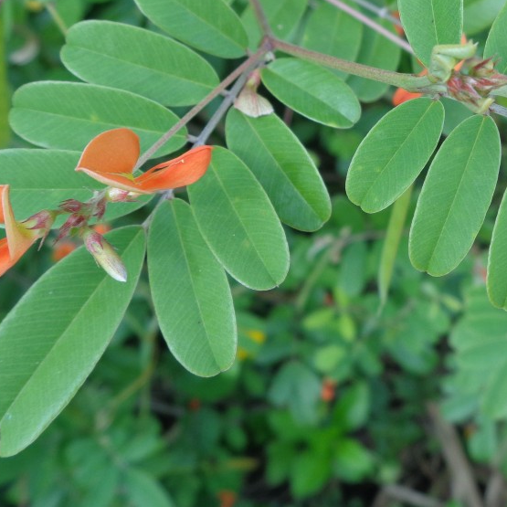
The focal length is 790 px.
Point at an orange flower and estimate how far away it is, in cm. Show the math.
Location: (121, 163)
Opposite edges: (78, 160), (205, 172)
Size in the image = √((205 − 78)² + (172 − 160)²) = 128 px
Physical size ≈ 1.8 cm
Depth = focal length × physical size / size in the image = 790 × 1.8 / 128 = 11.1 cm
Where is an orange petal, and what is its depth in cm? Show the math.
Location: (175, 171)
Opposite edges: (137, 187), (209, 155)
Size in the image = √((209 − 137)² + (187 − 155)²) = 79 px
Physical size ≈ 1.1 cm
Depth = focal length × physical size / size in the image = 790 × 1.1 / 79 = 11.0 cm
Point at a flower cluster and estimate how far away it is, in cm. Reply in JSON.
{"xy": [78, 214], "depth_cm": 11.6}
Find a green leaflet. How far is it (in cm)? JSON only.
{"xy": [47, 345], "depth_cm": 11.5}
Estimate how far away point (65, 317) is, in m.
0.117
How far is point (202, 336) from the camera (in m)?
0.120
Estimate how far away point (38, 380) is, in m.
0.113
